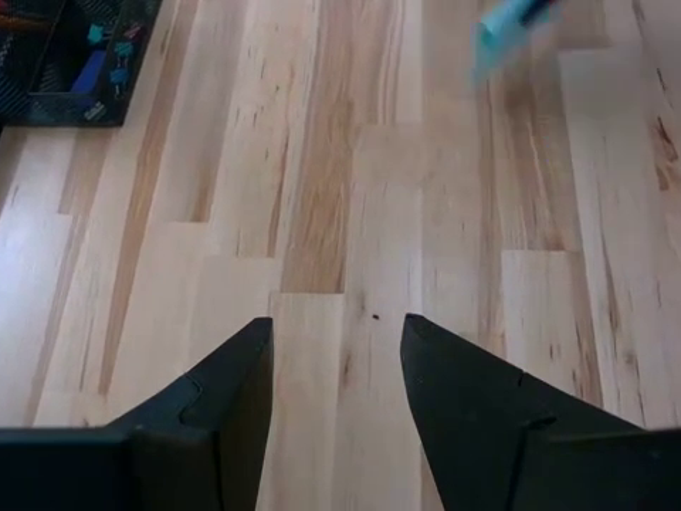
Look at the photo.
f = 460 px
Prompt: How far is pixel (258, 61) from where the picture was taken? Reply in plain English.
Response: 33.7 centimetres or so.

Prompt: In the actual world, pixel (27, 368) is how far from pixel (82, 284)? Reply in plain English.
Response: Around 6.0 centimetres, point to point.

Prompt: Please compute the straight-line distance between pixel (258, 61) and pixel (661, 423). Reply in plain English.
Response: Close to 32.9 centimetres.

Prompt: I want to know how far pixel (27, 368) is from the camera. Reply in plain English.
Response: Approximately 26.6 centimetres.

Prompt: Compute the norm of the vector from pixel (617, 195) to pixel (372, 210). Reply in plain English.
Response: I'd say 14.0 centimetres.

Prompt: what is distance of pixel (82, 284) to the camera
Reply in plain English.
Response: About 28.3 centimetres from the camera.

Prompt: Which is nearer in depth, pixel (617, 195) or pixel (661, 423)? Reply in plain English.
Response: Pixel (661, 423) is closer to the camera.

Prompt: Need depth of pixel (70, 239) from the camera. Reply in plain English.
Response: 29.6 centimetres, roughly.

